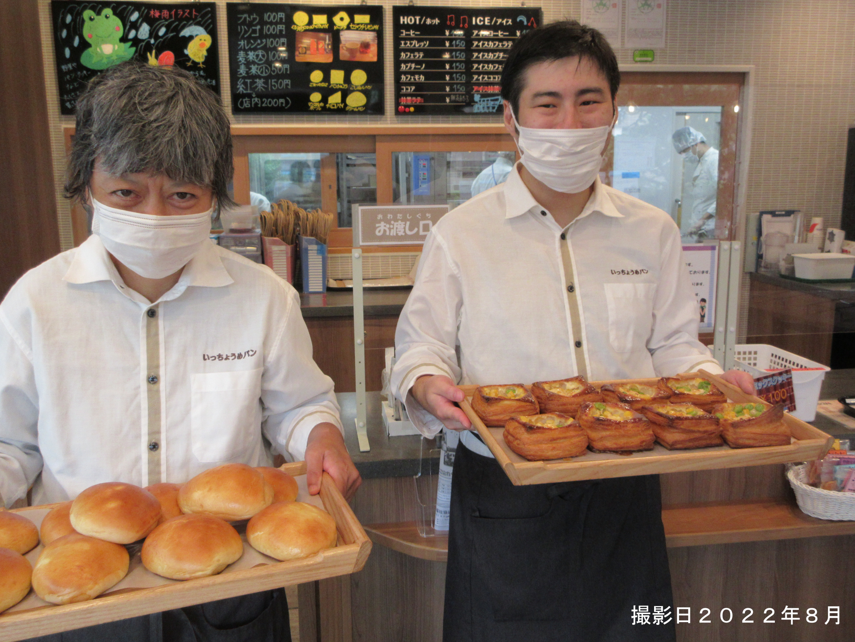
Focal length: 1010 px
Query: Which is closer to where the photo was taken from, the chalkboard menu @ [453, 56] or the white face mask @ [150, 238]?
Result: The white face mask.
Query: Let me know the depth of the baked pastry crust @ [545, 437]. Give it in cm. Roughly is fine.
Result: 134 cm.
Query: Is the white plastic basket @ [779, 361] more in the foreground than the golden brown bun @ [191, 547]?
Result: No.
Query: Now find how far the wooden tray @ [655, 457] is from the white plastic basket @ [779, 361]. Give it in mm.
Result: 1030 mm.
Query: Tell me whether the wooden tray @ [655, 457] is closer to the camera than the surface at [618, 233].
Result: Yes.
